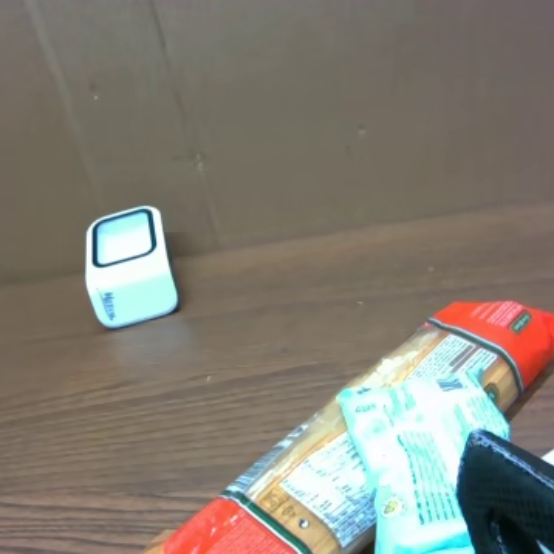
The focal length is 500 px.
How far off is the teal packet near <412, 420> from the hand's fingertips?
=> 195 millimetres
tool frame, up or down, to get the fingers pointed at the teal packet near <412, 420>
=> down
